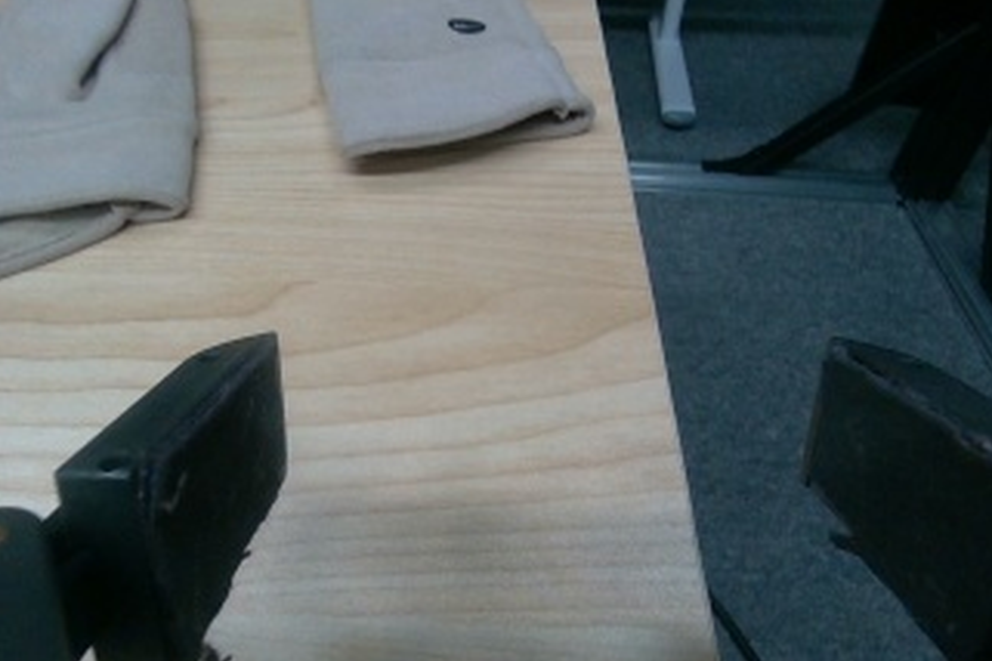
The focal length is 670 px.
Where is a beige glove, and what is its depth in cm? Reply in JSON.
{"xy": [443, 72], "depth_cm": 22.8}
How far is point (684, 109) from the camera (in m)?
1.415
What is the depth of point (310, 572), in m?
0.122
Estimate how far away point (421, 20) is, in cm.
25.6
